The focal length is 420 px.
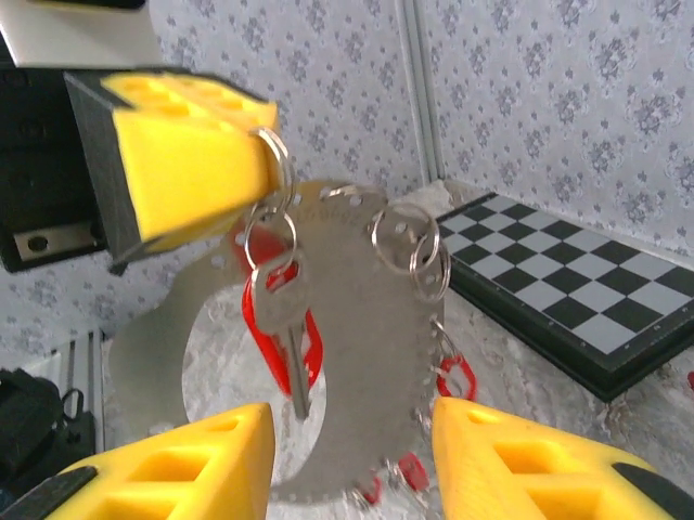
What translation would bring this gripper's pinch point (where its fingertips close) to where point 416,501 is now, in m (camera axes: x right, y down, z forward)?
(0.057, 0.171, 0.266)

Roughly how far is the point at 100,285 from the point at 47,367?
0.147 meters

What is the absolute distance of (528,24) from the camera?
0.610 m

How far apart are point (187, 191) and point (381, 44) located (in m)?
0.789

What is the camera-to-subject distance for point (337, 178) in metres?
0.851

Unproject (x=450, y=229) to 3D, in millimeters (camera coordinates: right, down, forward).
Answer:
(154, -47, 641)

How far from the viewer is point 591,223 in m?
0.663

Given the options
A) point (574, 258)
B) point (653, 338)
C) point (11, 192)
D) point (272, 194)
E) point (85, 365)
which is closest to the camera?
point (272, 194)

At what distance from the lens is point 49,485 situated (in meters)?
0.061

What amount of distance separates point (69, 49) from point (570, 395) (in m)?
0.460

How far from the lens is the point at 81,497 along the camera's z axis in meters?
0.058

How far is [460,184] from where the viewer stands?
865mm

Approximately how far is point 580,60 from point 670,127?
0.480 ft

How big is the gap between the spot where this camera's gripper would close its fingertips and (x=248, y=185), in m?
0.062

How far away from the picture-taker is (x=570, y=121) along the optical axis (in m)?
0.619

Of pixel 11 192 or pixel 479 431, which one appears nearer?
pixel 479 431

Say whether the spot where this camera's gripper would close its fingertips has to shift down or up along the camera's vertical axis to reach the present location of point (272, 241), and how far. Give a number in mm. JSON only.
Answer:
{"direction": "up", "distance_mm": 40}

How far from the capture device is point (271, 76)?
71.5 cm

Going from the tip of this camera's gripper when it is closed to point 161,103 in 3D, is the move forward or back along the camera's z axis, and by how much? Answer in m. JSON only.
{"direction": "forward", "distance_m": 0.026}

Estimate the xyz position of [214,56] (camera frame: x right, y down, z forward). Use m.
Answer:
(-0.211, -0.321, 0.662)

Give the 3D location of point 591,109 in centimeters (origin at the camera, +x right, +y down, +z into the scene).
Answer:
(33.8, -21.0, 58.4)

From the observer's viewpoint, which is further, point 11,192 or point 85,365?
point 85,365

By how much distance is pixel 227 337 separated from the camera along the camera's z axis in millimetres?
616

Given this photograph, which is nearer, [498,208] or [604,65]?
[604,65]

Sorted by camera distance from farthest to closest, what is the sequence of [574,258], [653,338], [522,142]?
[522,142]
[574,258]
[653,338]

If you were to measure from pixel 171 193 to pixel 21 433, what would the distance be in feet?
1.374

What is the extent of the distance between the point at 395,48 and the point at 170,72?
0.750 m
